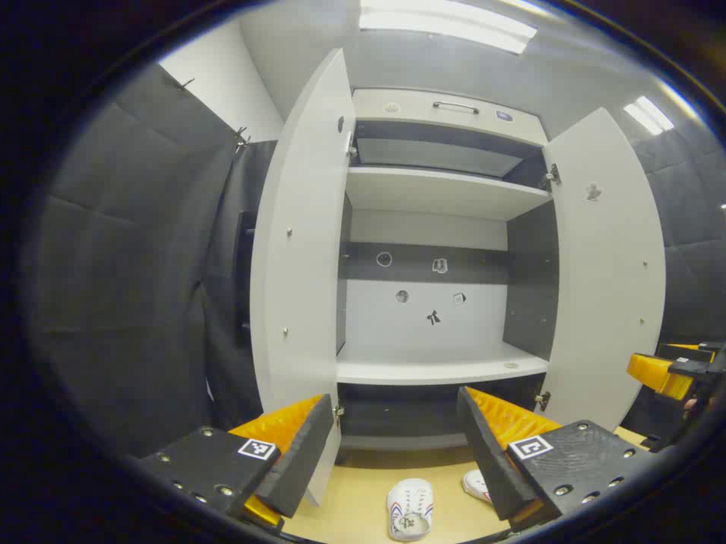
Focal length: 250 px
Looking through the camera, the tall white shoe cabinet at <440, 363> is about 46.9cm away.
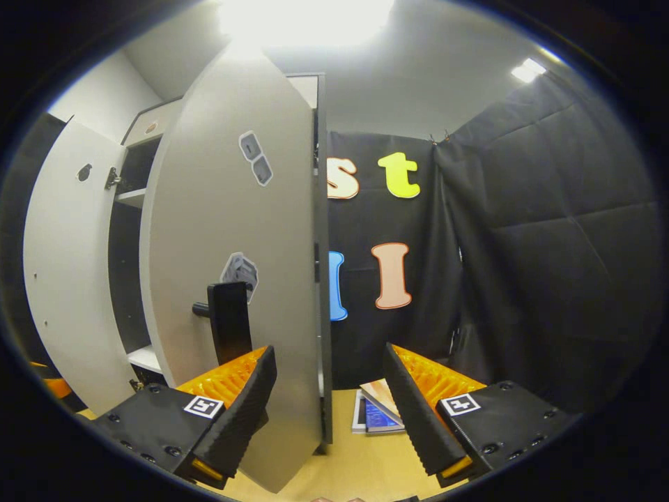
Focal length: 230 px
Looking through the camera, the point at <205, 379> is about 8.2cm away.
